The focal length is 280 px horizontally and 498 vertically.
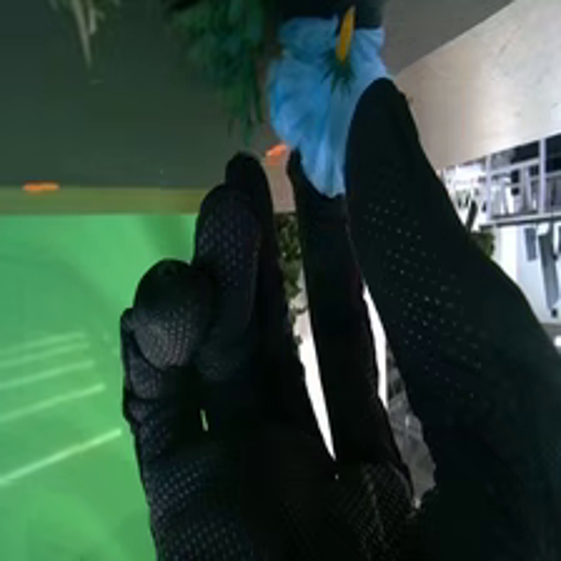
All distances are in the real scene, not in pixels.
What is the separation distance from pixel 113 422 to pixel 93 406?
8.2 cm

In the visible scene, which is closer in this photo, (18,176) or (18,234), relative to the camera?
(18,176)

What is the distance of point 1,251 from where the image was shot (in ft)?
2.979

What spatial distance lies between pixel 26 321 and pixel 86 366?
0.199 meters

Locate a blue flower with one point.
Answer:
[306, 93]

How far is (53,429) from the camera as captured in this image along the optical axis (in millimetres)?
995

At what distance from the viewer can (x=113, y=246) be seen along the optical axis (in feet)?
3.708

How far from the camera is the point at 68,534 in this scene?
102.4 cm

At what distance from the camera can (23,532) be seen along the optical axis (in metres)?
0.944

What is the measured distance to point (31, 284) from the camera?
3.137 feet

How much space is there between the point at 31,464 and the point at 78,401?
163 mm

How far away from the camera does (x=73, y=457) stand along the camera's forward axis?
103.4 centimetres

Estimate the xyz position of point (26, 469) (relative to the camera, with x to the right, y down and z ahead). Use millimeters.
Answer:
(-865, 362, 946)

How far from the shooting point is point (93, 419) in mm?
1078

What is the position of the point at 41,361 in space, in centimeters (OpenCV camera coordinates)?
(-84.0, 16.3, 97.4)

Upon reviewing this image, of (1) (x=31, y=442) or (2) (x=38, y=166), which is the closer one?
(2) (x=38, y=166)

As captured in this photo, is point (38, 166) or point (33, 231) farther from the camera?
point (33, 231)

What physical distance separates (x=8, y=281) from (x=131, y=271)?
0.370 metres
